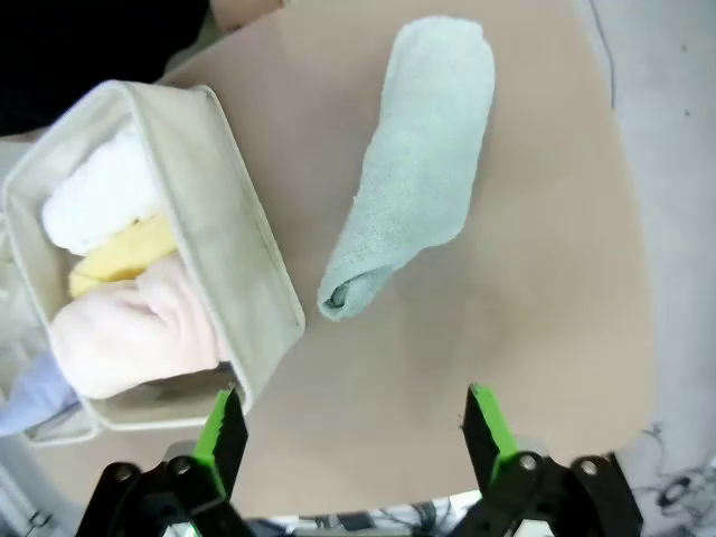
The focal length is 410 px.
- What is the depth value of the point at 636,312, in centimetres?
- I'd say 36.2 centimetres.
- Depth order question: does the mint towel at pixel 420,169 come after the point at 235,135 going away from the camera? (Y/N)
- N
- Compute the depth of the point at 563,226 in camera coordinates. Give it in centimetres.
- Estimated at 34.8 centimetres.
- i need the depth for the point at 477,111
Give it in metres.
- It's 0.279 metres away.
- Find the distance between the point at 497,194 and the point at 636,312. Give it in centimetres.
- ~20.5 centimetres
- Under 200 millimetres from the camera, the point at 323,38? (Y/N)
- N
